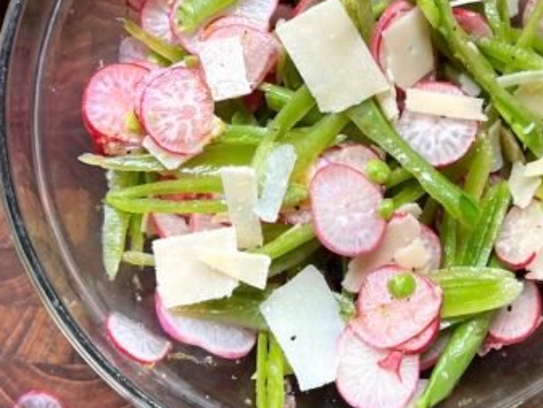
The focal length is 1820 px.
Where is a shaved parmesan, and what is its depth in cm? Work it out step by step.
Position in the image: (306, 326)
Endpoints: (297, 274), (318, 386)
Size in the image = sqrt((318 - 297)^2 + (386 - 274)^2) = 114 px
True size ≈ 3.6 cm
Depth = focal length * true size / size in the image = 1820 * 3.6 / 114 = 57.5 cm
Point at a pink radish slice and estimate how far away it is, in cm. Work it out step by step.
Position in the image: (205, 333)
Endpoints: (157, 315), (250, 349)
Size in the image = sqrt((250 - 157)^2 + (349 - 315)^2) = 99 px
True size ≈ 3.2 cm
Depth = focal length * true size / size in the image = 1820 * 3.2 / 99 = 58.8 cm
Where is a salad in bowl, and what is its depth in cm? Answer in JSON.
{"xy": [364, 131], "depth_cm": 57.3}
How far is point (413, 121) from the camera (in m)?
0.579
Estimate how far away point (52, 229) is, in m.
0.611
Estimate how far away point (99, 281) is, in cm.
61.0
